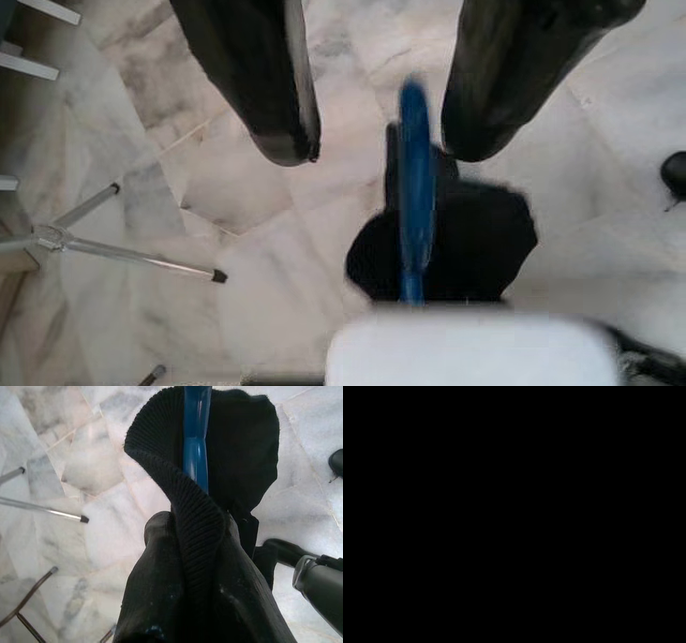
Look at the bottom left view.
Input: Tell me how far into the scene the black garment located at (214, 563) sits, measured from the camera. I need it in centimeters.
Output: approximately 5.8 cm
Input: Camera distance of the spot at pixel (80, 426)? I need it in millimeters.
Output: approximately 798 mm
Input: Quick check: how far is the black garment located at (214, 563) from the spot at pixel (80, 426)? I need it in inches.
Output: approximately 35.2 in
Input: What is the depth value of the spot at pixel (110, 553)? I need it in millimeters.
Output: approximately 821 mm
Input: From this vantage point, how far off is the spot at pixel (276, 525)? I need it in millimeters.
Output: approximately 603 mm
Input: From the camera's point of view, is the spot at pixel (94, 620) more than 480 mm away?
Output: yes
